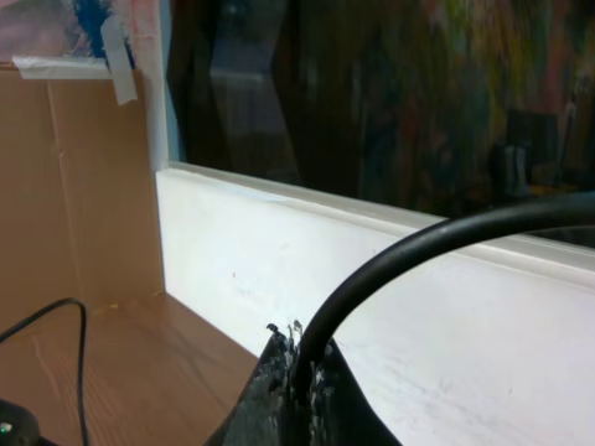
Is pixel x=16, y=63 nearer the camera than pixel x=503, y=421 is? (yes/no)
No.
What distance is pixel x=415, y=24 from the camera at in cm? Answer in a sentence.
It's about 60.3 centimeters away.
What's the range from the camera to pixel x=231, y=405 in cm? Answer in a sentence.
I'd say 73.5 centimeters.
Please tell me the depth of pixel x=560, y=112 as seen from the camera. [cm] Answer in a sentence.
The camera is 49.8 centimeters from pixel x=560, y=112.
